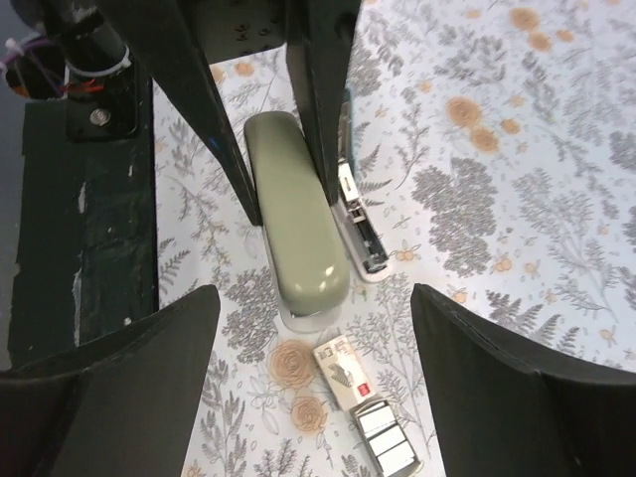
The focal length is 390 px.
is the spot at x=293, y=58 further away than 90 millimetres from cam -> Yep
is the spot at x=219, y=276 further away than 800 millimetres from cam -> Nope
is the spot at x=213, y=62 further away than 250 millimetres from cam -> Nope
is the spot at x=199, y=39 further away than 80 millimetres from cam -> Yep
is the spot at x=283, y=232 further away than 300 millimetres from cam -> Nope
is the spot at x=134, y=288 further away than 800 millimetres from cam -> Nope
